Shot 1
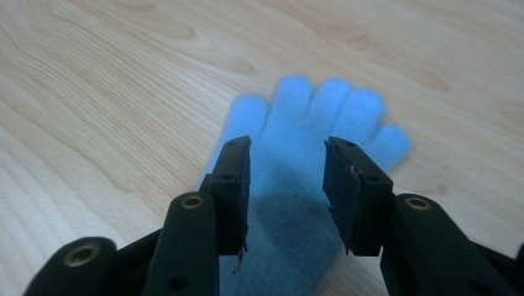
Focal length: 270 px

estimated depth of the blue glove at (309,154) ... 0.110m
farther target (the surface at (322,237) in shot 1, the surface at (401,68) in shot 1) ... the surface at (401,68) in shot 1
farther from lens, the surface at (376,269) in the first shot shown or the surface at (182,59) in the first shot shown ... the surface at (182,59) in the first shot shown
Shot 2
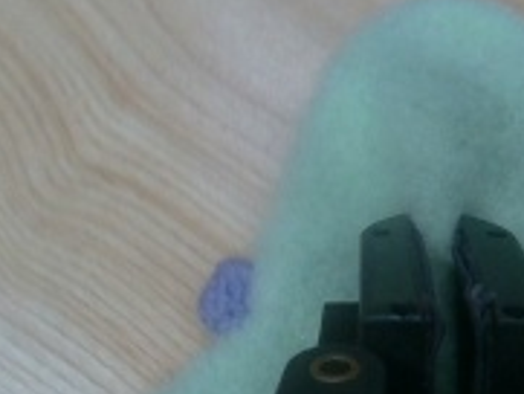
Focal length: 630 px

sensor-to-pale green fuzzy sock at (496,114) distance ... 0.096m
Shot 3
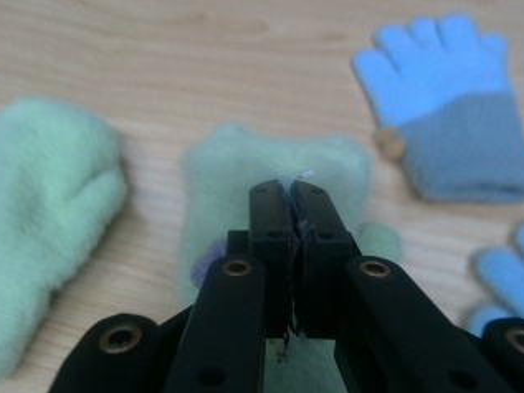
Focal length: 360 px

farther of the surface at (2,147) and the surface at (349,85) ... the surface at (349,85)
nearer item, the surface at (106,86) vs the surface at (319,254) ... the surface at (319,254)
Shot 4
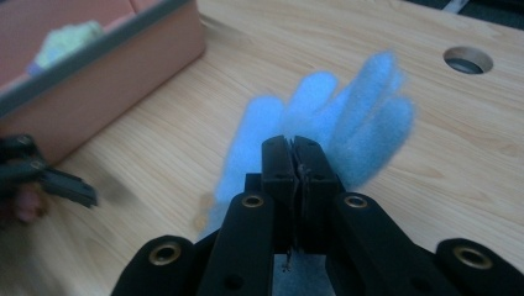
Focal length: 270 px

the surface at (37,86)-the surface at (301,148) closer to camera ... the surface at (301,148)
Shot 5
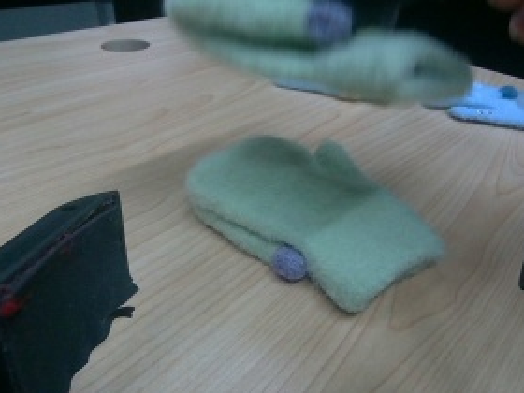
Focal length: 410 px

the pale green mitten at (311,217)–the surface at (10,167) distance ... 0.177m
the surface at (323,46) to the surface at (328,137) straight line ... 0.142m
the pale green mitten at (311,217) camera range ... 0.178m
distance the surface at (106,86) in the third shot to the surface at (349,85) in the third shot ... 0.139m
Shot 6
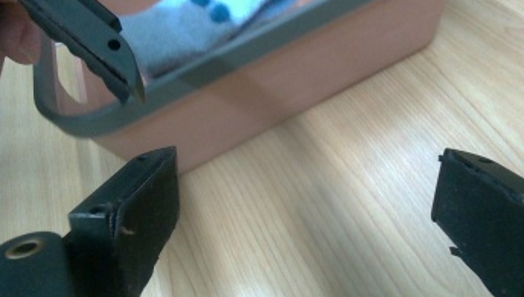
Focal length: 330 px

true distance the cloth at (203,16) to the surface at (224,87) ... 0.060m
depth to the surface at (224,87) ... 0.182m
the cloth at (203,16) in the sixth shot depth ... 0.211m
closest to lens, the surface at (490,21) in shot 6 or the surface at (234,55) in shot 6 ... the surface at (234,55) in shot 6
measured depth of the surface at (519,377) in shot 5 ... 0.137m
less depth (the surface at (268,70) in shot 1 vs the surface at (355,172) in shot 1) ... the surface at (355,172) in shot 1
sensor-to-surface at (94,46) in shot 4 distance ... 0.230m
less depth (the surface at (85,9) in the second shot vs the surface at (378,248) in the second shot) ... the surface at (378,248) in the second shot
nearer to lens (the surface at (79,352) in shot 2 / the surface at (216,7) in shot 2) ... the surface at (79,352) in shot 2
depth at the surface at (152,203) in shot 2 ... 0.134m
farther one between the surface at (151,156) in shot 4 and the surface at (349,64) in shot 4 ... the surface at (349,64) in shot 4
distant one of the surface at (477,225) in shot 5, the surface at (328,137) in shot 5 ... the surface at (328,137) in shot 5
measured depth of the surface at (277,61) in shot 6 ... 0.183m
